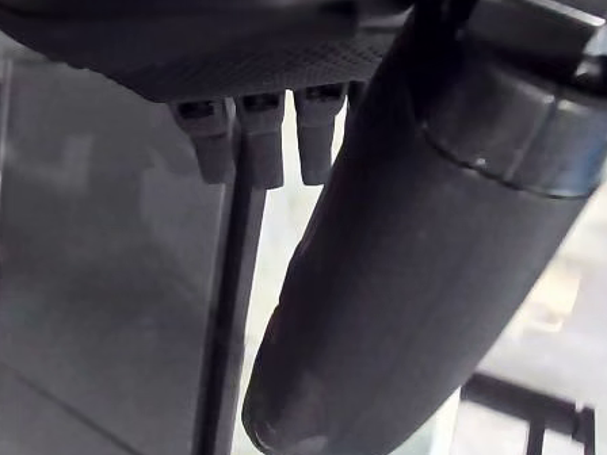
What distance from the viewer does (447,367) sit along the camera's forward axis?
6.1cm

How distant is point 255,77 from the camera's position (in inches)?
3.02

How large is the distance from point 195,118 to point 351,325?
9.8 centimetres

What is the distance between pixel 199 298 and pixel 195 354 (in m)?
0.045

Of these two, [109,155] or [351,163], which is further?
[109,155]

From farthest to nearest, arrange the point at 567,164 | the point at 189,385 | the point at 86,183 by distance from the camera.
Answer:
the point at 86,183
the point at 189,385
the point at 567,164

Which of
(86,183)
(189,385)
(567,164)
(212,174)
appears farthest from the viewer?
(86,183)

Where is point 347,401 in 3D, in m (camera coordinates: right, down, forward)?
(0.007, 0.027, 0.065)

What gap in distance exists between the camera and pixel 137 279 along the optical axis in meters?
0.376

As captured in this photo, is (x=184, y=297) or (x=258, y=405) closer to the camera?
(x=258, y=405)

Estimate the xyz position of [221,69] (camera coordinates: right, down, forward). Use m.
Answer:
(-0.014, -0.027, 0.070)

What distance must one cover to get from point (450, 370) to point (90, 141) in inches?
17.43

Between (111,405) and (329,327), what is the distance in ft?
1.308

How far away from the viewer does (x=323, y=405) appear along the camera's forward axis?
0.066 meters

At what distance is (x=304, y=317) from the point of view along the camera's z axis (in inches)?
2.51

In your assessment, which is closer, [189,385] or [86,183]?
[189,385]

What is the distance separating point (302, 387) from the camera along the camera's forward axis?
67 millimetres

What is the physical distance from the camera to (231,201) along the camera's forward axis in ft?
1.093

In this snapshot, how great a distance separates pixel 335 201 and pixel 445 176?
0.64 inches

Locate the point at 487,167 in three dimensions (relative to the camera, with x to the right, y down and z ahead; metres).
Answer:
(0.021, -0.007, 0.047)

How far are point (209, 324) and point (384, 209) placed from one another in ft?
1.014

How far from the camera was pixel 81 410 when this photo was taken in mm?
403

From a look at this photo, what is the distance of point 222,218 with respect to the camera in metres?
0.336
